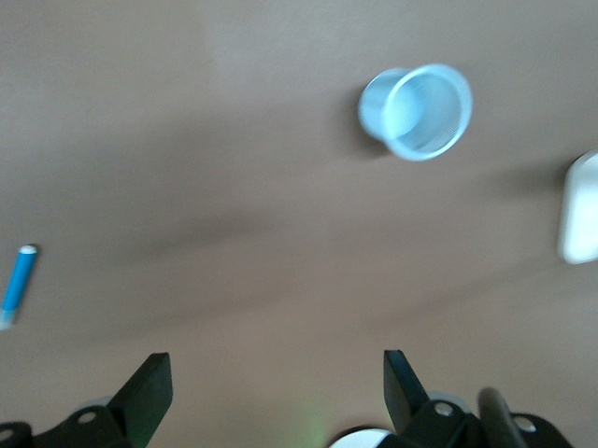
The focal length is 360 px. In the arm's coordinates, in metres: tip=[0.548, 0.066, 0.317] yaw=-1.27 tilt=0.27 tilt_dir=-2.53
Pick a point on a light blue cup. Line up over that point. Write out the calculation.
Light blue cup: pixel (416, 111)
Where the gripper would land: (268, 180)
Error right in the image ≈ 0.185 m
Error up in the image ≈ 0.082 m
Image right, in the arm's axes = (cos(yaw), sin(yaw)) = (cos(-1.27), sin(-1.27)) = (0.296, -0.955)
Image up, in the arm's axes = (-sin(yaw), cos(yaw)) = (0.955, 0.296)
Move = error right · image right + error up · image up = 0.185 · (0.296, -0.955) + 0.082 · (0.955, 0.296) = (0.133, -0.152) m
Target = tip + move = (0.548, 0.066) + (0.133, -0.152) = (0.681, -0.086) m
Length of the move = √(0.133² + (-0.152)²) = 0.202 m
Lined up before the move (within 0.02 m)? 0.202 ≥ 0.02, so no
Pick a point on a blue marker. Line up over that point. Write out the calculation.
Blue marker: pixel (28, 252)
Where the gripper would land: (268, 180)
Error right in the image ≈ -0.306 m
Error up in the image ≈ -0.077 m
Image right, in the arm's axes = (cos(yaw), sin(yaw)) = (cos(-1.27), sin(-1.27)) = (0.296, -0.955)
Image up, in the arm's axes = (-sin(yaw), cos(yaw)) = (0.955, 0.296)
Move = error right · image right + error up · image up = -0.306 · (0.296, -0.955) + (-0.077) · (0.955, 0.296) = (-0.164, 0.269) m
Target = tip + move = (0.548, 0.066) + (-0.164, 0.269) = (0.384, 0.335) m
Length of the move = √((-0.164)² + 0.269²) = 0.315 m
Lined up before the move (within 0.02 m)? 0.315 ≥ 0.02, so no
